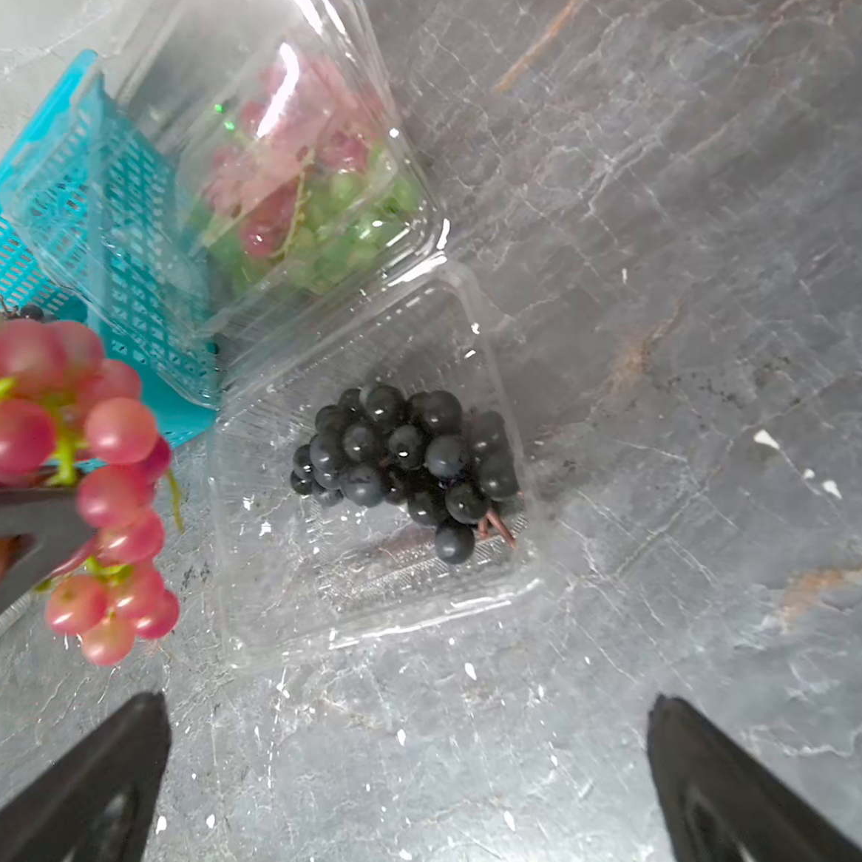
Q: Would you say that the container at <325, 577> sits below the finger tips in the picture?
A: No.
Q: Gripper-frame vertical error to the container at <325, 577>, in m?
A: Down 0.109 m.
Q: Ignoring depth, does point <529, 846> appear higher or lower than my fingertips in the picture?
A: Lower.
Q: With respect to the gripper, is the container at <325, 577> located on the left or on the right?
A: Left.
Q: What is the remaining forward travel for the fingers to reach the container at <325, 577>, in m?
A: 0.160 m.
